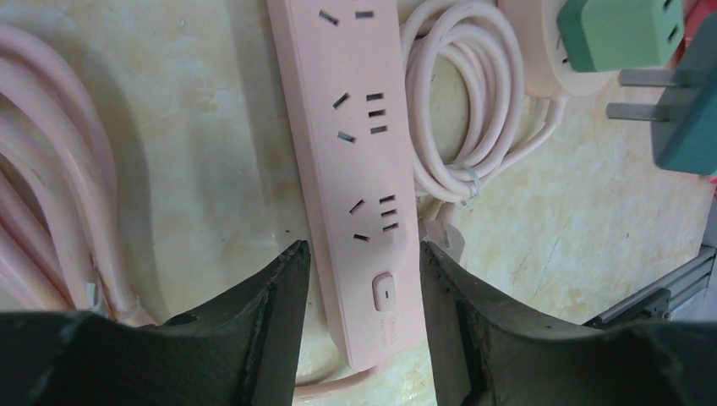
[request] Is the list [the teal USB charger plug at (621,34), the socket at (336,41)] already sorted by image x from smallest to largest, with x growing rightward?
[reply] no
[request] If a tool sweeps the teal USB charger plug at (621,34) rightward in the camera image, does the teal USB charger plug at (621,34) get closer to the socket at (336,41)?
[reply] no
